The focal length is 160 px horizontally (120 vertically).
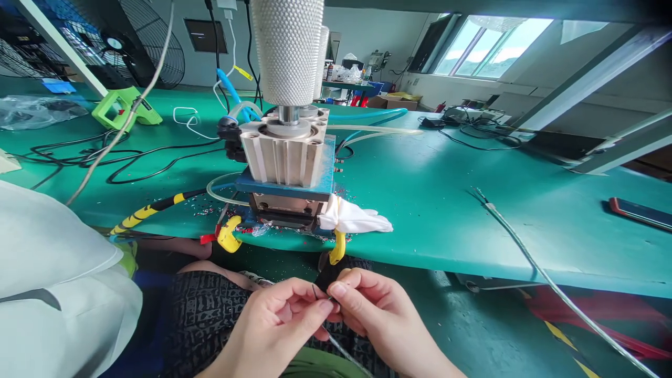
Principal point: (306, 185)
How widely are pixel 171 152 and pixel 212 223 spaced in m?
0.314

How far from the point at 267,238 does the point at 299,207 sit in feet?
0.386

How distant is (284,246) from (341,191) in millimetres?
171

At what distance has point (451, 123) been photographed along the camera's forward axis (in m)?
0.865

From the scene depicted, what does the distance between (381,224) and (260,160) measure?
0.642 feet

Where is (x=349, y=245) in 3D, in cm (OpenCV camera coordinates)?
(6.6, 12.1, 25.0)

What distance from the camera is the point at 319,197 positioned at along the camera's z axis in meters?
0.135

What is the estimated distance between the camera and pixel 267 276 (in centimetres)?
85.9

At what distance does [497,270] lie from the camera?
243 mm

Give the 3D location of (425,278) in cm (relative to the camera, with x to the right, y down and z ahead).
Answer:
(66.3, 68.6, 91.1)

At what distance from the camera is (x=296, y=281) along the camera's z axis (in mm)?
187

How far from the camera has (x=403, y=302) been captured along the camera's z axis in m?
0.169

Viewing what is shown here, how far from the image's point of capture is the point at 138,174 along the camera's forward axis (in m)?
0.375

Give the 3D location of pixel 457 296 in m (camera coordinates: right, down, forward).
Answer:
(0.824, 0.812, 0.894)

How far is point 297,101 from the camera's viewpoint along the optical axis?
9.5 cm

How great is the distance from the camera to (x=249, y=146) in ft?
0.352

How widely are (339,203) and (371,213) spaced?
0.384 ft
